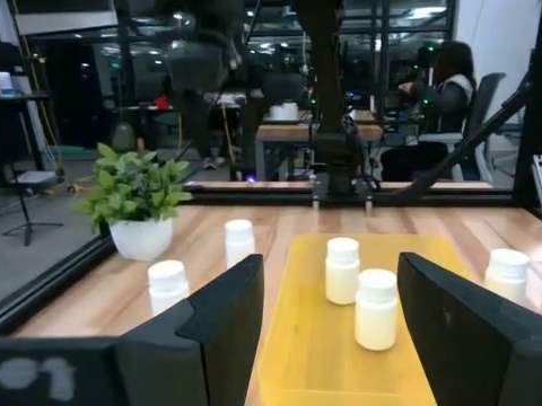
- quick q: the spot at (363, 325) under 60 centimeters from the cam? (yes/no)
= yes
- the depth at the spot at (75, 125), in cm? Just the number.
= 433.1
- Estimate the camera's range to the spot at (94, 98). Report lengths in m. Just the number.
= 4.252
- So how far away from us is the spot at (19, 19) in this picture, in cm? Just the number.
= 394.8
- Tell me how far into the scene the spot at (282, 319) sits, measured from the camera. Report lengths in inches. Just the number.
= 13.6
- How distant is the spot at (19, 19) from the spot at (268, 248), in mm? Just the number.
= 4652
